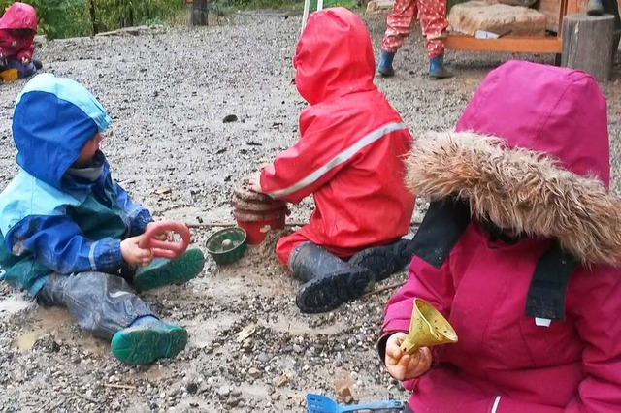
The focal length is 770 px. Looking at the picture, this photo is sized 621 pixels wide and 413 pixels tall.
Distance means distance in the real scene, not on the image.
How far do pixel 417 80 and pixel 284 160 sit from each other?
13.6ft

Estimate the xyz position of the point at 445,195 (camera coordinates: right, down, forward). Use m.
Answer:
(0.31, -0.03, 1.76)

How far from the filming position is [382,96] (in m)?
3.34

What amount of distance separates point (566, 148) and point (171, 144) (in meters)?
4.22

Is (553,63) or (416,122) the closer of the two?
(416,122)

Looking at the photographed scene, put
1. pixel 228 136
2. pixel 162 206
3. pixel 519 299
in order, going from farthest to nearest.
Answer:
pixel 228 136, pixel 162 206, pixel 519 299

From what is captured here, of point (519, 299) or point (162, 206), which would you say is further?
point (162, 206)

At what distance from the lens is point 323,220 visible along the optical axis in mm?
3271

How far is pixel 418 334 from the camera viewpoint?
1.75m

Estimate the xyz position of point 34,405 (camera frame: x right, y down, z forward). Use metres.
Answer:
(-0.91, 0.66, 2.55)

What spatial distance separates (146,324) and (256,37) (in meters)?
8.00

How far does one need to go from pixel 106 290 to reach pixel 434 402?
54.6 inches

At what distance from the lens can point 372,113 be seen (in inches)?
124

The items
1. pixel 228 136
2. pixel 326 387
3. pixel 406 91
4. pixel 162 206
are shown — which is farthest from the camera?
pixel 406 91

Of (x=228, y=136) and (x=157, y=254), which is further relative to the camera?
(x=228, y=136)

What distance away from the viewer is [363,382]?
257 cm

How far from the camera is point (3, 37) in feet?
27.4

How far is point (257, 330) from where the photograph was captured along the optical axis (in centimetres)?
291

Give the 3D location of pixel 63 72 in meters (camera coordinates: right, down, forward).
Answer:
(-2.71, -1.48, 8.48)

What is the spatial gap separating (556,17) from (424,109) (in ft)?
7.60

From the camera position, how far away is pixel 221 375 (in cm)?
265

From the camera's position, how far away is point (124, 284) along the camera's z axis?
3006 millimetres

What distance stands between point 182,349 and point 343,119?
1.11 m
